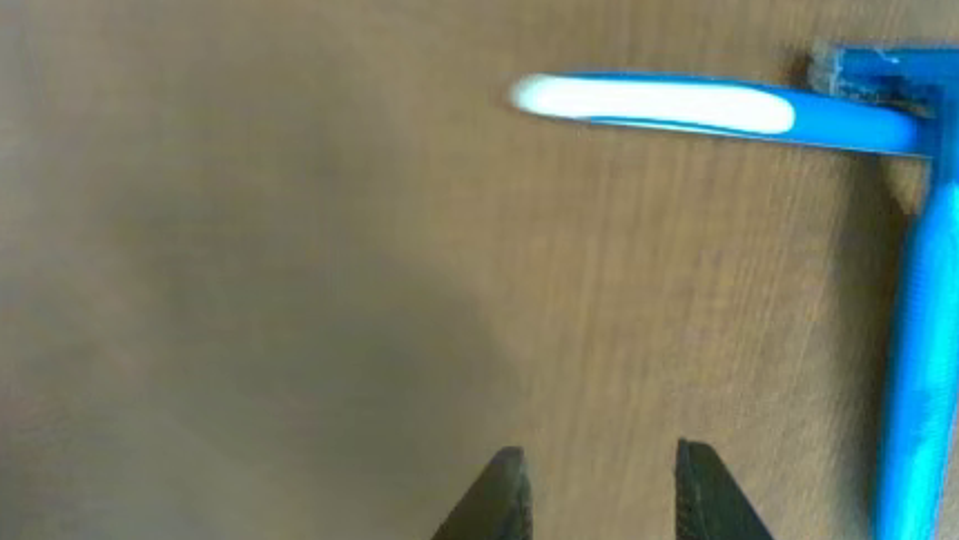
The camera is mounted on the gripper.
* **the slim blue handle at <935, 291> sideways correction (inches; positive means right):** 2.4
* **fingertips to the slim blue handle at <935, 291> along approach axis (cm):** 4.0
